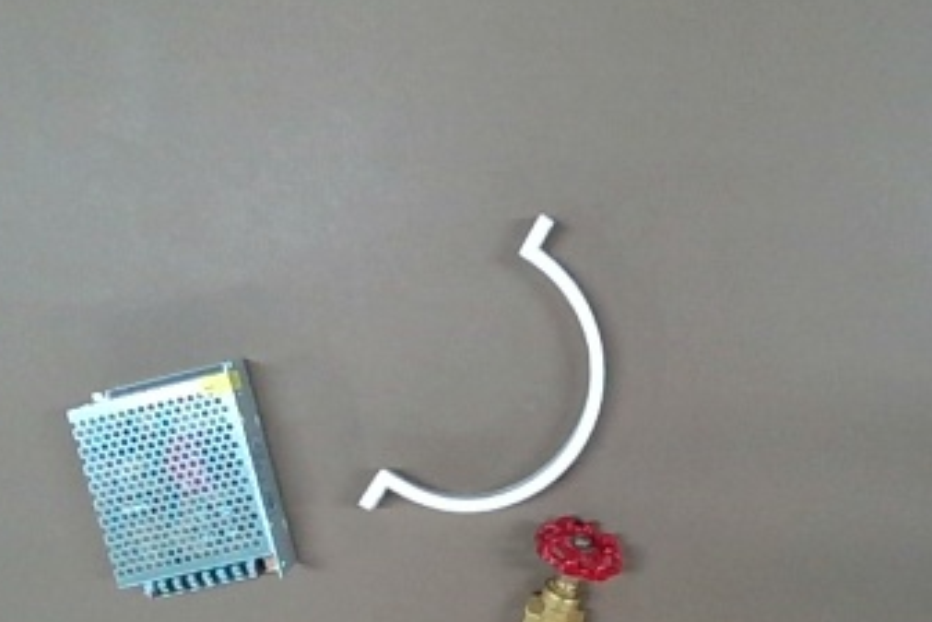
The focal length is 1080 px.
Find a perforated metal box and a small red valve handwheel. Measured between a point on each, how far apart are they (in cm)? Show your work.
Perforated metal box: at (172, 446), depth ≈ 61.5 cm
Small red valve handwheel: at (573, 543), depth ≈ 62.0 cm
Offset across the image ≈ 23.7 cm
Depth offset = 62.0 - 61.5 = 0.5 cm
Straight-line distance = √(offset across the image² + depth offset²) = √(23.7² + 0.5²) = 23.7 cm
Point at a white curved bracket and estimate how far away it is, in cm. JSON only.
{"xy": [535, 258], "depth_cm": 60.3}
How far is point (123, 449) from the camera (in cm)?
61.8
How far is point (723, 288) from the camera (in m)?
0.619
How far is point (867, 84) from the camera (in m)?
0.599
